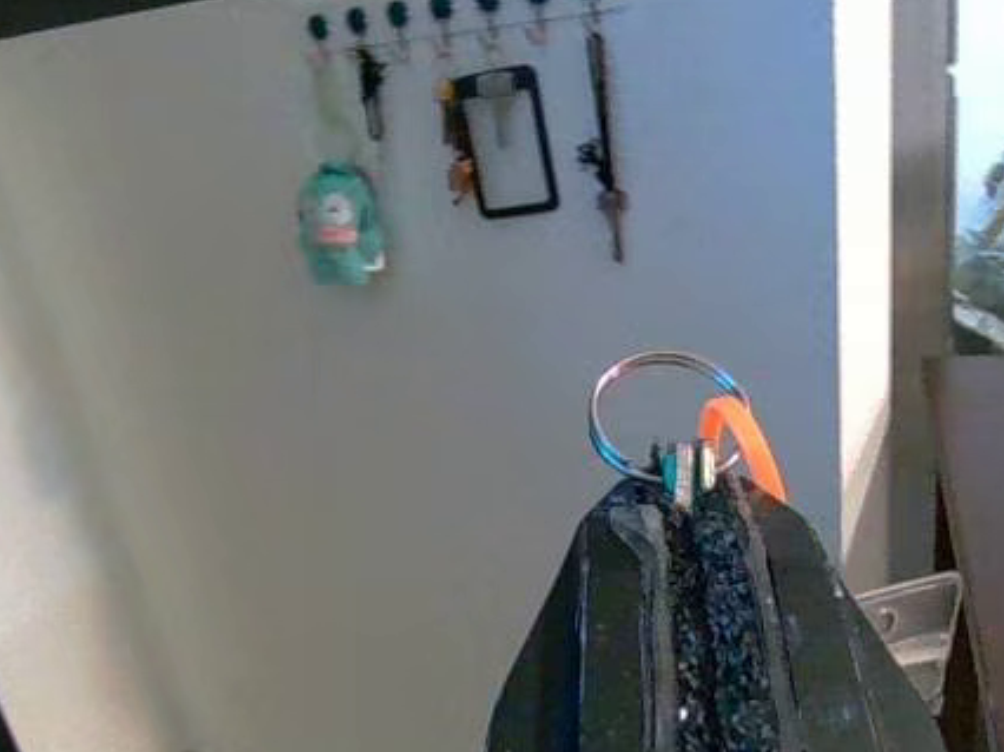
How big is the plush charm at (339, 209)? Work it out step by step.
True span ≈ 9.4 cm
Edge pixels: (336, 165), (344, 280)
Span in pixels = √((344 - 336)² + (280 - 165)²) = 115 px
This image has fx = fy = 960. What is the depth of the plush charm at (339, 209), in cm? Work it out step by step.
Distance from the camera = focal length · true span / span in pixels = 960 · 9.4 / 115 = 78.5 cm
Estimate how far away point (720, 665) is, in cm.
7.5
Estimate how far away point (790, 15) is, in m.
0.57
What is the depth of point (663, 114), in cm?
62.4
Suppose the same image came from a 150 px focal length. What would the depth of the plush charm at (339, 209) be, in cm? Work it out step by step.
Distance from the camera = focal length · true span / span in pixels = 150 · 9.4 / 115 = 12.3 cm
